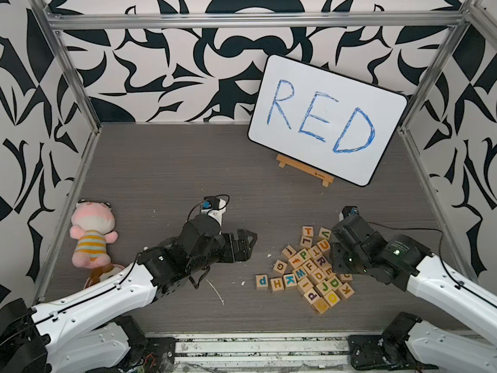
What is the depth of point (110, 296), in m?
0.502
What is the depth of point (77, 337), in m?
0.471
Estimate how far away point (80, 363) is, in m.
0.539
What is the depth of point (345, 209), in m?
0.750
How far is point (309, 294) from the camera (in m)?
0.818
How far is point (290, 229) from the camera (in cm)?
95.6
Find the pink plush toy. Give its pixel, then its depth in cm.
(94, 222), 89.3 cm
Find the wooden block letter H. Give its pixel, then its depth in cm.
(276, 283), 83.4 cm
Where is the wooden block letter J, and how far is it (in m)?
(324, 287), 0.831 m
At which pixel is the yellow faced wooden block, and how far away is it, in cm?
(320, 306), 80.3 cm
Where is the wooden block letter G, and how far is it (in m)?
(279, 267), 0.859 m
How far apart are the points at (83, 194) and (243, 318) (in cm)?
62.3
